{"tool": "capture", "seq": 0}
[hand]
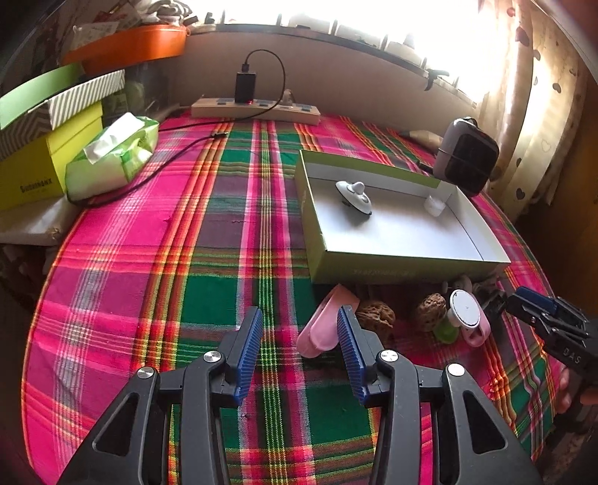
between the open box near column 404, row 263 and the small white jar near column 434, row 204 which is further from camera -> small white jar
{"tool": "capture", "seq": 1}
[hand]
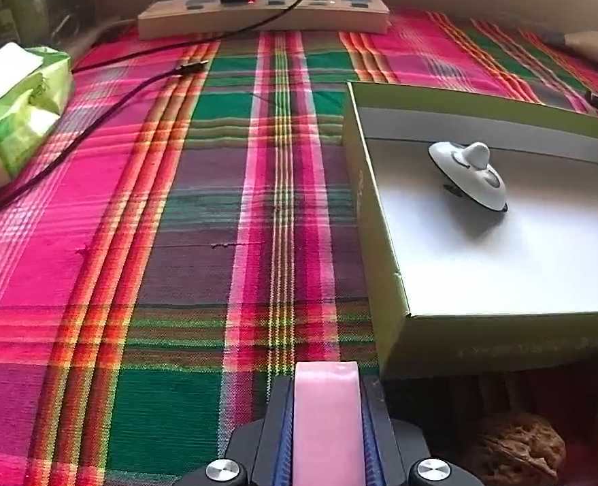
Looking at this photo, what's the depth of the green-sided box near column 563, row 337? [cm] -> 11.3
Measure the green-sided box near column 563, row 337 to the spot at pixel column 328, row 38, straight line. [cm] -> 33.8
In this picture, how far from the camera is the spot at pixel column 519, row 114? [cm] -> 21.1
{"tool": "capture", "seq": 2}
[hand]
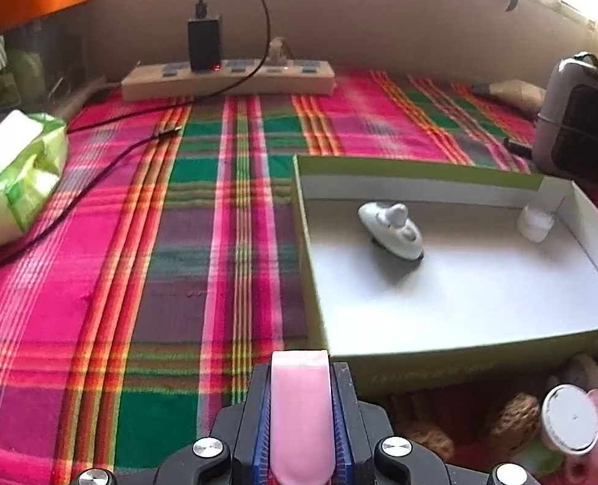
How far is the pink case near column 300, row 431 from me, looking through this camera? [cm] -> 9.4
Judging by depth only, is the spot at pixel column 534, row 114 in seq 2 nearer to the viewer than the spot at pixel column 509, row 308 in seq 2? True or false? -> false
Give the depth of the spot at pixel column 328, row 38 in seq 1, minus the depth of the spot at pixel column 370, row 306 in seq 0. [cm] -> 22.5
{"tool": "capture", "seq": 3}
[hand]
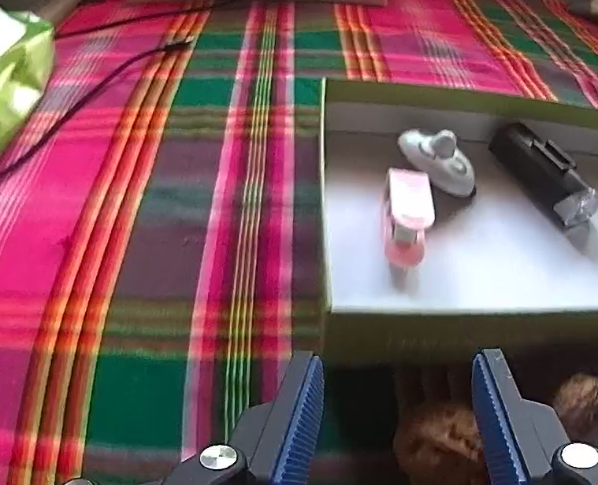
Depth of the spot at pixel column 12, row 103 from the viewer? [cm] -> 25.1
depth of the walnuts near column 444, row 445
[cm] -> 13.1
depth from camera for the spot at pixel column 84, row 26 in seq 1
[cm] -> 43.9
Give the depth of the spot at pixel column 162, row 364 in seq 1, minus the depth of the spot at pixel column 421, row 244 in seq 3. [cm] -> -6.4
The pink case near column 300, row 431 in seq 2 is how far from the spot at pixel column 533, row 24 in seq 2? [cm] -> 75.0
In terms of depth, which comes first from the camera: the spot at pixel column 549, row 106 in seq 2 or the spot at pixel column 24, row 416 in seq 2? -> spot at pixel column 24, row 416 in seq 2
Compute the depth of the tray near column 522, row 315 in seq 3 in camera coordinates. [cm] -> 14.7
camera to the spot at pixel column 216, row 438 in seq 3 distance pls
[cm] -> 15.6
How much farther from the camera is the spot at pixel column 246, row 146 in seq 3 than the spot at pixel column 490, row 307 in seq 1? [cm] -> 11.2
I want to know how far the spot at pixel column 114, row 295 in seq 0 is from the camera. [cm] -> 12.5
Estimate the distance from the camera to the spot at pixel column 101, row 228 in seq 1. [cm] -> 18.1
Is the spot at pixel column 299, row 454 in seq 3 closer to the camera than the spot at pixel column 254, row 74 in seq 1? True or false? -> true
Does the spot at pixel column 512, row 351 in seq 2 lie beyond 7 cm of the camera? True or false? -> true
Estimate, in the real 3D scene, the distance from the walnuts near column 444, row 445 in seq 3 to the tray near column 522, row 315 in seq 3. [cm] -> 5.1
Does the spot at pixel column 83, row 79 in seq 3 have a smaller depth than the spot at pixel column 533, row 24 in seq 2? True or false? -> true
